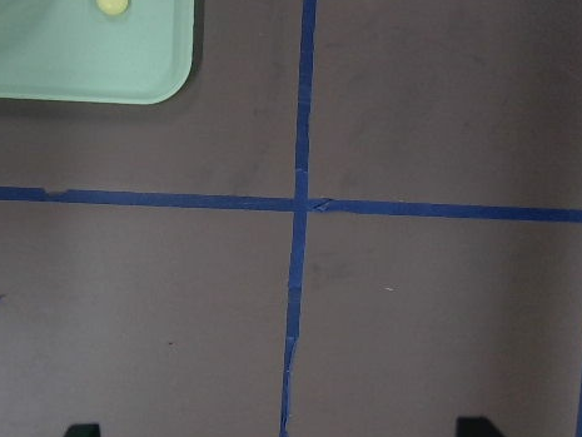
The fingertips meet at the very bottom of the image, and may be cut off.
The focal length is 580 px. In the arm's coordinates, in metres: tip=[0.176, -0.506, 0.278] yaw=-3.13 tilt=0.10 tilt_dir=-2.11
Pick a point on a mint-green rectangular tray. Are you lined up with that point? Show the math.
Mint-green rectangular tray: pixel (38, 40)
Spot straight below the gripper: (231, 296)
Error right in the image ≈ -0.134 m
Error up in the image ≈ 0.188 m
Image right, in the arm's axes = (cos(yaw), sin(yaw)) = (cos(-3.13), sin(-3.13)) = (-1.000, -0.012)
Image up, in the arm's axes = (-sin(yaw), cos(yaw)) = (0.012, -1.000)
Move = error right * image right + error up * image up = -0.134 * (-1.000, -0.012) + 0.188 * (0.012, -1.000) = (0.136, -0.186) m
New position = tip + move = (0.176, -0.506) + (0.136, -0.186) = (0.312, -0.692) m
Distance to move = sqrt(0.136^2 + (-0.186)^2) = 0.230 m
Lined up (within 0.02 m)? 0.230 >= 0.02, so no
